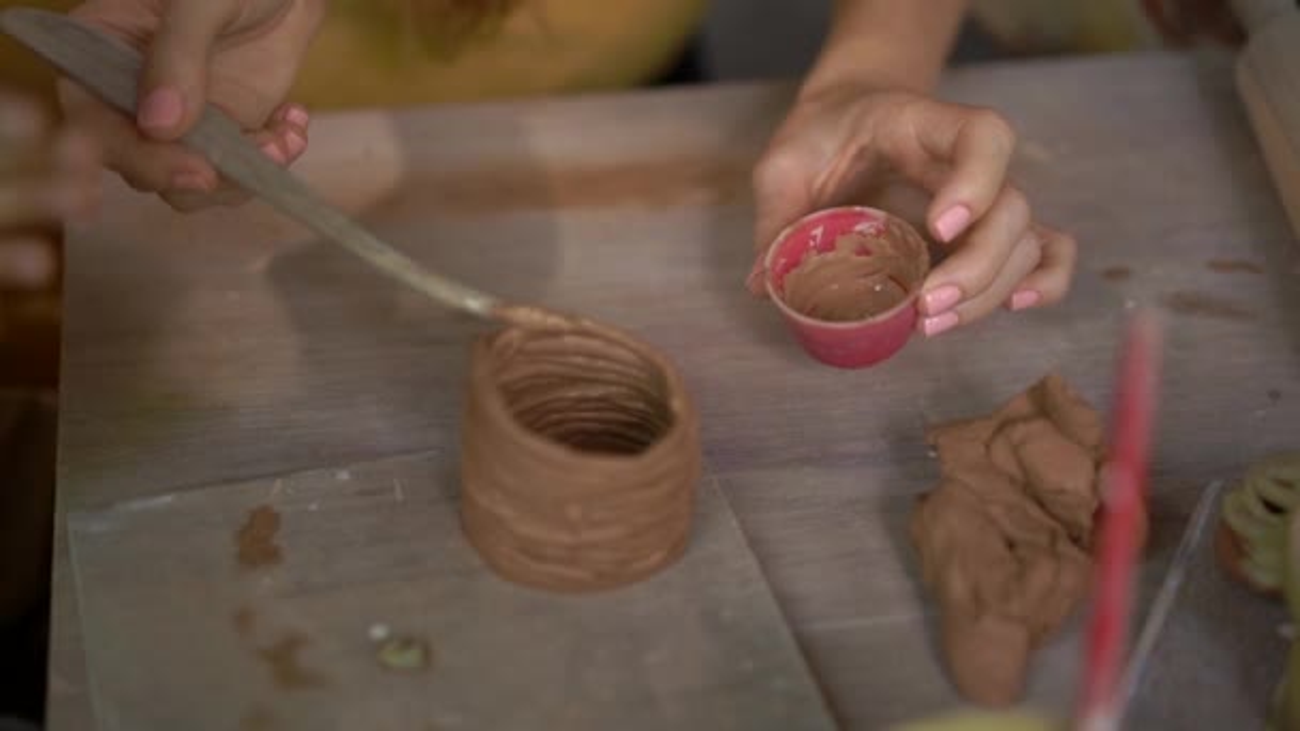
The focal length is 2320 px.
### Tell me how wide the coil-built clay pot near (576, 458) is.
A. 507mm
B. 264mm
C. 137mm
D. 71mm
D. 71mm

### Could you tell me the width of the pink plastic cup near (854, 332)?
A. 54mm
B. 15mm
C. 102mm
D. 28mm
A. 54mm

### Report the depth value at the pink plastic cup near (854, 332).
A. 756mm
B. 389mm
A. 756mm

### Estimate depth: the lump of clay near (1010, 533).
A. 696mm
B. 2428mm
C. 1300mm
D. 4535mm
A. 696mm

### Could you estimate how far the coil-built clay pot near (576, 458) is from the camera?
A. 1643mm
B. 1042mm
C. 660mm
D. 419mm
C. 660mm

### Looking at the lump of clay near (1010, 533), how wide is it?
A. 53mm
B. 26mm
A. 53mm

